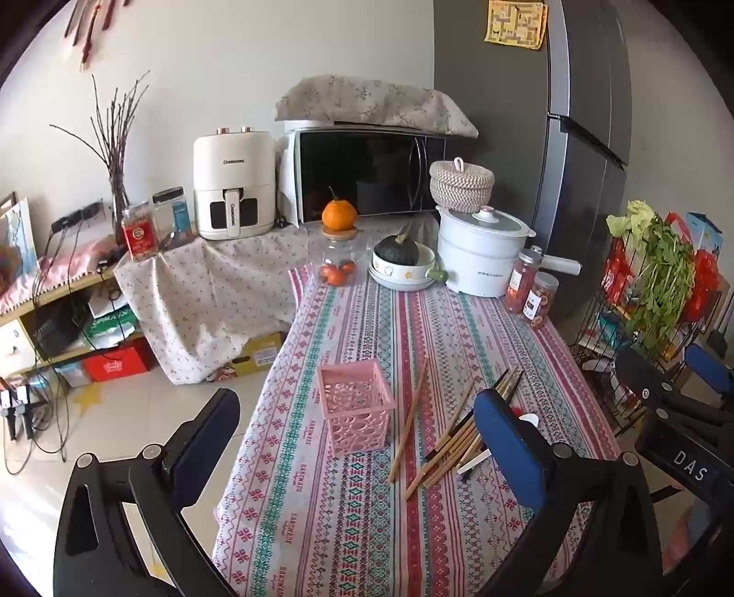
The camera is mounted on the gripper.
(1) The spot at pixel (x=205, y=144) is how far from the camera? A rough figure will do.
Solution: 55 centimetres
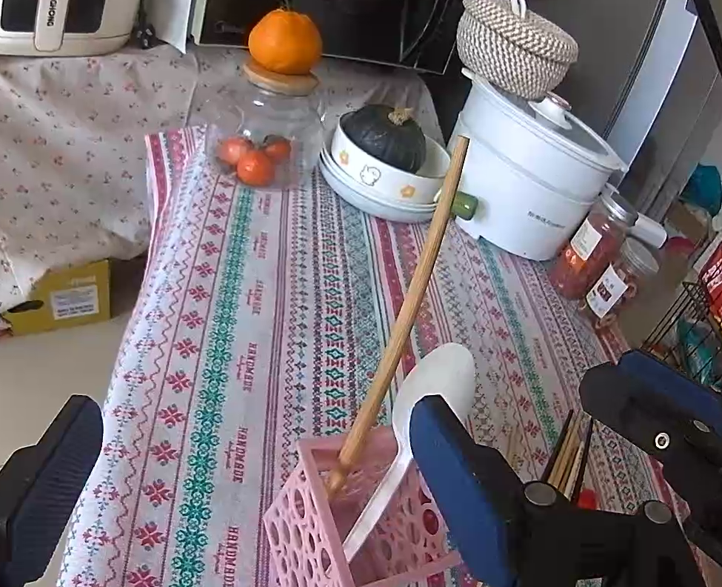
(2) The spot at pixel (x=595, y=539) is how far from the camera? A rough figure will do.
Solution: 7 centimetres
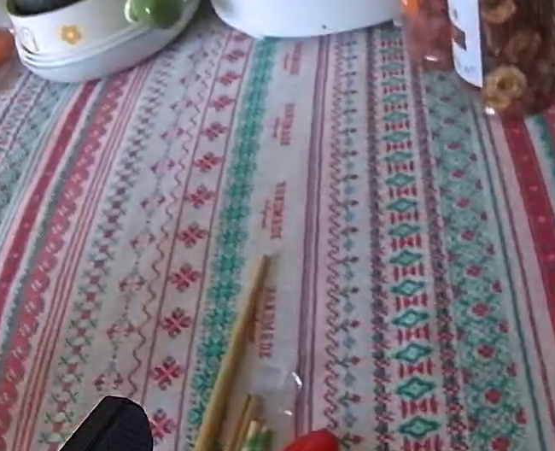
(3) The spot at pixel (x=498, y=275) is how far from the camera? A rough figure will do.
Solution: 28 centimetres
